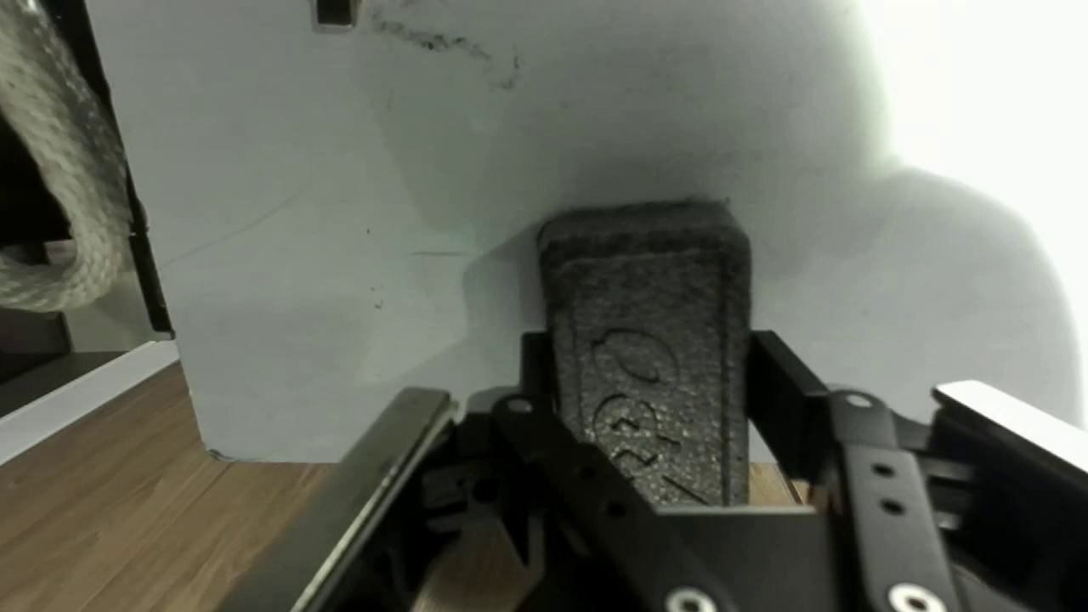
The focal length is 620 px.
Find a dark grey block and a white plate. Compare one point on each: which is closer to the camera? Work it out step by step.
Dark grey block: at (651, 341), depth ≈ 15.5 cm
White plate: at (280, 196), depth ≈ 18.2 cm
Compare the depths: 15.5 < 18.2
Answer: dark grey block
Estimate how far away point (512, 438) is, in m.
0.111
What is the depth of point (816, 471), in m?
0.122
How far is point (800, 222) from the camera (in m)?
0.167
